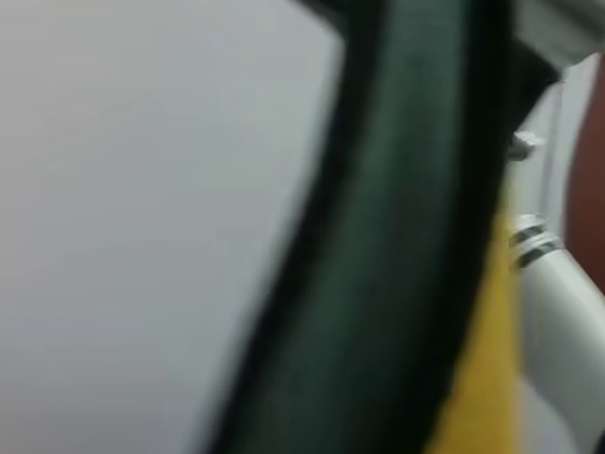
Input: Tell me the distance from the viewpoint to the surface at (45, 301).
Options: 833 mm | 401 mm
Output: 833 mm
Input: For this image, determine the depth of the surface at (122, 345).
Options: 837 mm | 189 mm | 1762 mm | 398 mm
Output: 837 mm
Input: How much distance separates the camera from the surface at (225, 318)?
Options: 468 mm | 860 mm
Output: 860 mm
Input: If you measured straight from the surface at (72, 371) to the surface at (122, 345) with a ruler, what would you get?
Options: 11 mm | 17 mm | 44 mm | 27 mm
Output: 44 mm
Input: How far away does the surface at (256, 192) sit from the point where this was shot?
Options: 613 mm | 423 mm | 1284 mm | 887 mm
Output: 887 mm
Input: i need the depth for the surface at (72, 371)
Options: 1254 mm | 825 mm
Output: 825 mm
